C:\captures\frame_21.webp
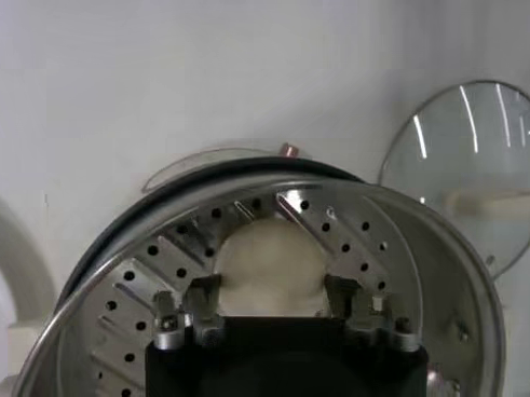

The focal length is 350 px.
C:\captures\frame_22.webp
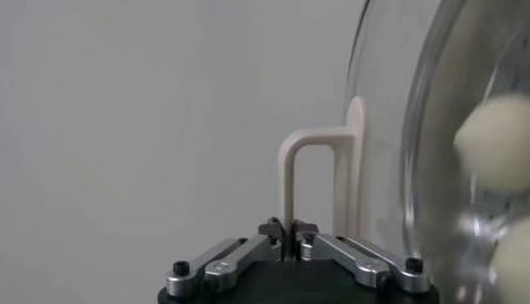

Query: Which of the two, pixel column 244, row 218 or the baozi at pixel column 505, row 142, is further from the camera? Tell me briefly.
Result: Pixel column 244, row 218 is farther.
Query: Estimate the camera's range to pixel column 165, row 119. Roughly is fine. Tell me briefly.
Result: It's roughly 52 cm from the lens.
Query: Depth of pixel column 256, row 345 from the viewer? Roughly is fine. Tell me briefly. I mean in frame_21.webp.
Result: About 15 cm from the camera.
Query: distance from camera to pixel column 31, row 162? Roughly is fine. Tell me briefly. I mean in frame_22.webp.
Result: Its depth is about 54 cm.
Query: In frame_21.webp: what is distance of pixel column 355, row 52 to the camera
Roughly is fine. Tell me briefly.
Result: I'd estimate 39 cm.
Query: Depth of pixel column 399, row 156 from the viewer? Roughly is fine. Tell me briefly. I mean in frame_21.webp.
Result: It's 43 cm away.
